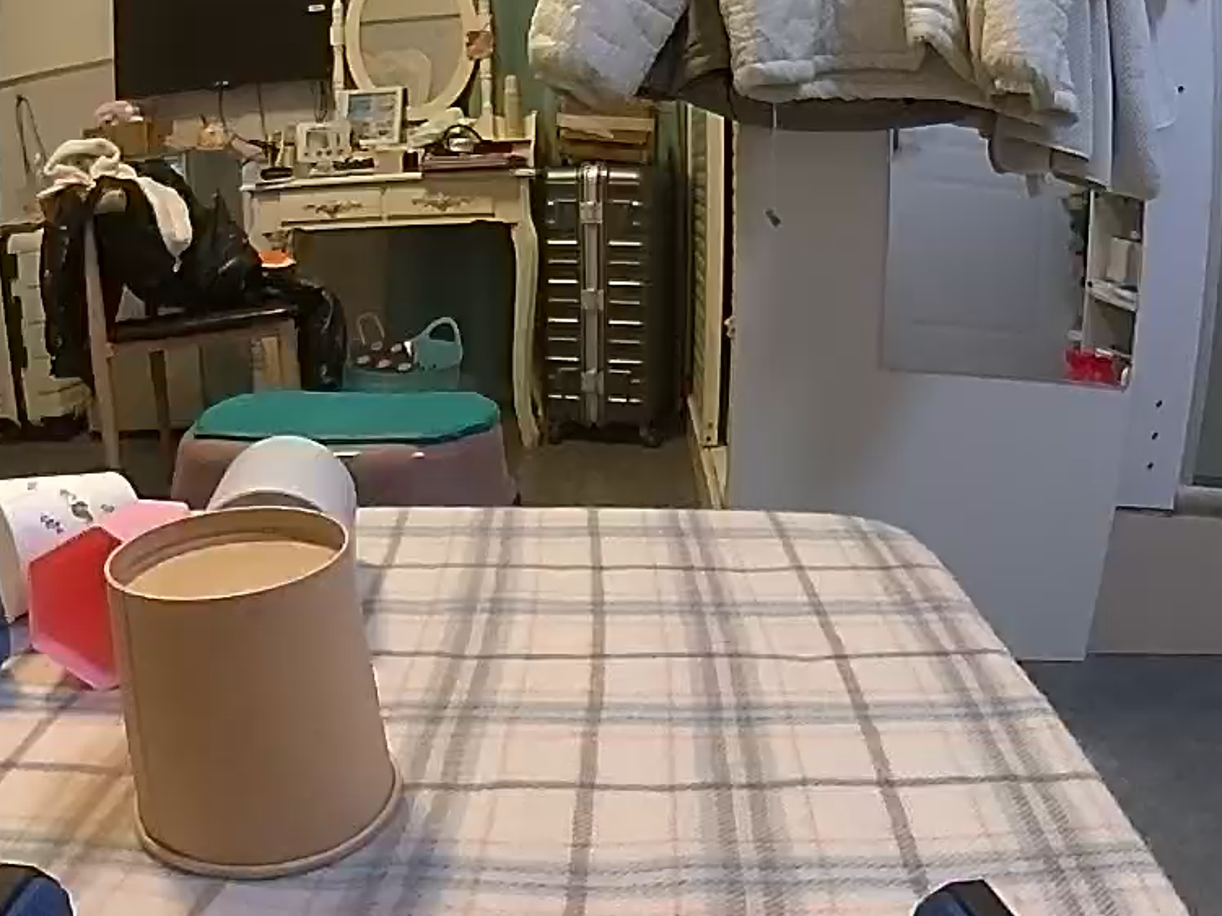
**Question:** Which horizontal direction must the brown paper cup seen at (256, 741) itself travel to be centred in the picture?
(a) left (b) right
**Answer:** (b)

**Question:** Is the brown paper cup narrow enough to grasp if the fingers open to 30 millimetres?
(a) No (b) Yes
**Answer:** (a)

